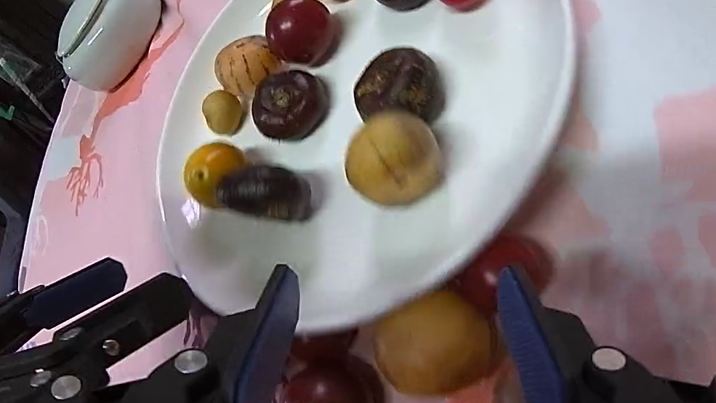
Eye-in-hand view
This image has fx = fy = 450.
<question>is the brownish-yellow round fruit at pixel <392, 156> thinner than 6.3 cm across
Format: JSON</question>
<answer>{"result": true}</answer>
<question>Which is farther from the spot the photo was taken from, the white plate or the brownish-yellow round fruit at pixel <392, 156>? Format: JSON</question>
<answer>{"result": "white plate"}</answer>
